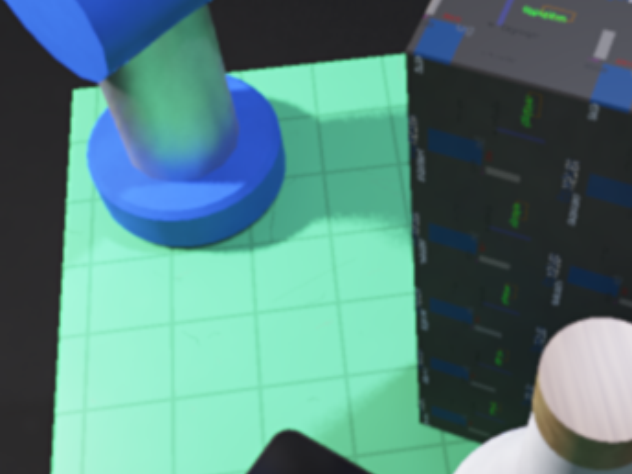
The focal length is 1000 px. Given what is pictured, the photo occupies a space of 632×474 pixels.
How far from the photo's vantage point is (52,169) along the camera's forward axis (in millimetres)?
1448

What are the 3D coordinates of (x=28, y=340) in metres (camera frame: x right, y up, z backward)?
(-0.354, -0.131, -1.297)

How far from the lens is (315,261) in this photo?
0.598 m

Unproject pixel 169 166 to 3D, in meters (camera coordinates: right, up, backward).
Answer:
(-0.081, 0.039, -0.583)

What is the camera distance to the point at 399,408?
1.769 feet

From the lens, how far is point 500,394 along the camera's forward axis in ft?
1.521

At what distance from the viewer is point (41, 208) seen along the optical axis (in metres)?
1.412

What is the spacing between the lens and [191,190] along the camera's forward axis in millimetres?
592

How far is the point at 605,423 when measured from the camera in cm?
20.8

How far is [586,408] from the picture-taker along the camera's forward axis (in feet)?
0.690

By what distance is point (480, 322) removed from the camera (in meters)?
0.416
